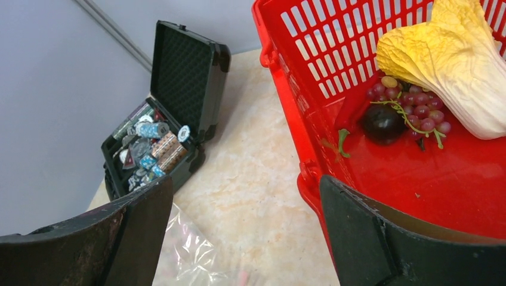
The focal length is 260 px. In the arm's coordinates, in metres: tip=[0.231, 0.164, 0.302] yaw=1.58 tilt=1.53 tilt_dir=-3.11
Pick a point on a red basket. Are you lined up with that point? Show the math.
Red basket: at (441, 185)
Going straight down, the gripper lands at: (345, 272)
Error right in the picture ~ 0.153 m
Error up in the picture ~ 0.094 m
Picture right, in the arm's axes = (cos(yaw), sin(yaw)) = (cos(1.58), sin(1.58)) = (-0.009, 1.000)
Picture up, in the arm's axes = (-sin(yaw), cos(yaw)) = (-1.000, -0.009)
Move = error right * picture right + error up * picture up = 0.153 * (-0.009, 1.000) + 0.094 * (-1.000, -0.009) = (-0.095, 0.152) m
Goal = tip + move = (0.231, 0.164) + (-0.095, 0.152) = (0.136, 0.316) m
Distance to move = sqrt((-0.095)**2 + 0.152**2) = 0.179 m
Lined up (within 0.02 m)? 0.179 >= 0.02, so no
